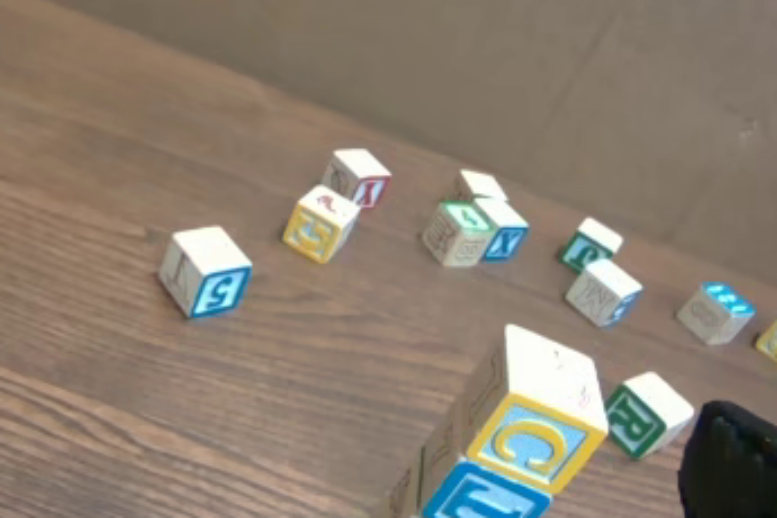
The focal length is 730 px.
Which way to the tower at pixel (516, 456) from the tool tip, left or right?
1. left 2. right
2.
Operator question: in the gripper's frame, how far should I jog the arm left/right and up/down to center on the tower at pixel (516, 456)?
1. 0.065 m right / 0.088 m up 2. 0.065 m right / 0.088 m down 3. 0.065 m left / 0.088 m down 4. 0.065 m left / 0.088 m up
2.
